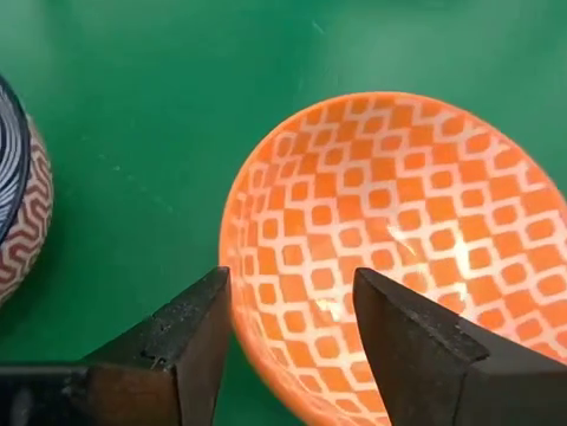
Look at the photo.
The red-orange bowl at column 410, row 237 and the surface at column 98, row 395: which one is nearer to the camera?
the surface at column 98, row 395
